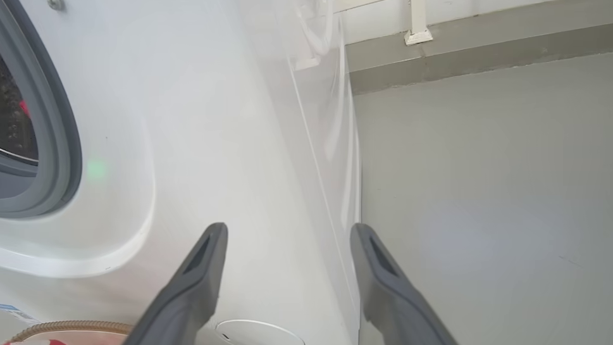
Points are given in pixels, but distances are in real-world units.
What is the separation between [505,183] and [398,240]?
0.201 meters

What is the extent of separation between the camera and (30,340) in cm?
33.8

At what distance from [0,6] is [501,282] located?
53.7 centimetres

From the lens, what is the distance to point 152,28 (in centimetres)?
12.4

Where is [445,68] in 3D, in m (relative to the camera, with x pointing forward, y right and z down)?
(0.773, 0.329, -0.247)

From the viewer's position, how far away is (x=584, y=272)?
0.395 meters

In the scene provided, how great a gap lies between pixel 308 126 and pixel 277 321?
0.648ft

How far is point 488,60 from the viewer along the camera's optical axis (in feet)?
2.461

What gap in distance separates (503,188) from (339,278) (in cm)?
38.8

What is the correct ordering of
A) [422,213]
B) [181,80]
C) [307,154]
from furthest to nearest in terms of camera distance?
[422,213] → [307,154] → [181,80]

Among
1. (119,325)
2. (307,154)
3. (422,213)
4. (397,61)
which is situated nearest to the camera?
(307,154)

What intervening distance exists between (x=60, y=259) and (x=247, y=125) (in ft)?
0.993

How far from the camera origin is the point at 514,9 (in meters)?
0.836

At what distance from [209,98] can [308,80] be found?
0.278 feet

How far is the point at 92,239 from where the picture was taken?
270 mm

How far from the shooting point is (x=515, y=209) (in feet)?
1.591

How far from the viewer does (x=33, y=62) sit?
0.158 meters

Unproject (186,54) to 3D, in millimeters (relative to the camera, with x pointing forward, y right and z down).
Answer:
(130, -51, -51)

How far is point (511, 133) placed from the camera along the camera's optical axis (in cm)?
60.3

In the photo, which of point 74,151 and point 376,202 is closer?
point 74,151

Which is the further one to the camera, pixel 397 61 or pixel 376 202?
pixel 397 61

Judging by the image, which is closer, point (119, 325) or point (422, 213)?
point (119, 325)

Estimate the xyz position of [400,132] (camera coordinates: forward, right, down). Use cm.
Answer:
(68.6, 20.0, -8.5)
